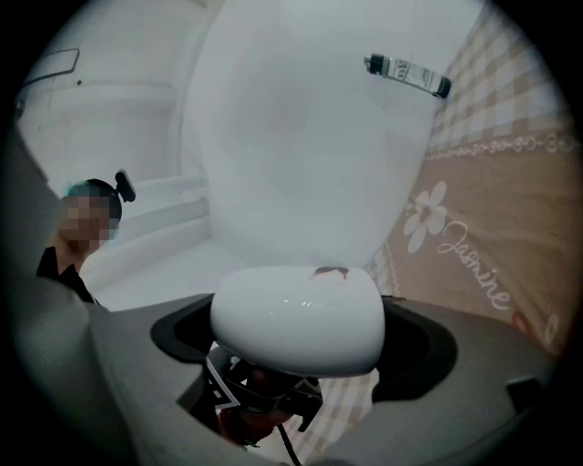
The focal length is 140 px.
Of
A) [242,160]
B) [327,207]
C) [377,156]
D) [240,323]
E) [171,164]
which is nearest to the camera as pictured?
[240,323]

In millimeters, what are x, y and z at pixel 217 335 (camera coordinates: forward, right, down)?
(67, -47, 67)

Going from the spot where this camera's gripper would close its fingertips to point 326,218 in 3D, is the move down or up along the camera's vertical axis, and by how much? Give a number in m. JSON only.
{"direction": "up", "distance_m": 0.097}

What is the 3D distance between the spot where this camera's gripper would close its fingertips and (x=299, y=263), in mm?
622

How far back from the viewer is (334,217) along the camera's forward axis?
540 mm

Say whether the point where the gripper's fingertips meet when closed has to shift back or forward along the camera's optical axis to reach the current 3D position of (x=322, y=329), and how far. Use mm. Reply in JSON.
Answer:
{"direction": "back", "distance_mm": 49}

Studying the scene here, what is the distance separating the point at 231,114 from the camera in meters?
0.59

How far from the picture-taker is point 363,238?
509 millimetres

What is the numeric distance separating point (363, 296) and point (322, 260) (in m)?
0.59

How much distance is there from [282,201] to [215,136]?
632 millimetres

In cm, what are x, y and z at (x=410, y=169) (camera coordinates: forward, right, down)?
(35.1, 39.4, -20.0)

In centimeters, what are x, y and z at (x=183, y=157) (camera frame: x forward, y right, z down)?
(94.7, -96.8, -63.9)

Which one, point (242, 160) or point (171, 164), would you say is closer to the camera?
point (242, 160)

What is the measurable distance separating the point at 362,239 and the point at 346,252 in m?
0.09

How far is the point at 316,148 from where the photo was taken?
18.87 inches

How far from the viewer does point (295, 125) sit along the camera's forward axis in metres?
0.48

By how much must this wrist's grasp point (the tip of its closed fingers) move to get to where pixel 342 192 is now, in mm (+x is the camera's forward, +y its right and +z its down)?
(385, 199, -193)

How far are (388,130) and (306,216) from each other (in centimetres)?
45.5

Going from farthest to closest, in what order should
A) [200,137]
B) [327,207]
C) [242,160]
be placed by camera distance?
1. [200,137]
2. [242,160]
3. [327,207]

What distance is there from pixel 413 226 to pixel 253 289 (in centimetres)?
40.3

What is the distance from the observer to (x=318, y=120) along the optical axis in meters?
0.43

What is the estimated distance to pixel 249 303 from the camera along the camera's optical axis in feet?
0.22

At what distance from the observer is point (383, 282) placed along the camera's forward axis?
1.087ft

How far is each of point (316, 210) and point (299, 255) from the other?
10.05 inches

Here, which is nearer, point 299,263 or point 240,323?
point 240,323

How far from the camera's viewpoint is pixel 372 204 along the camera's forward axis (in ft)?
1.49

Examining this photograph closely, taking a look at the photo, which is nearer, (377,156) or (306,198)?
(377,156)
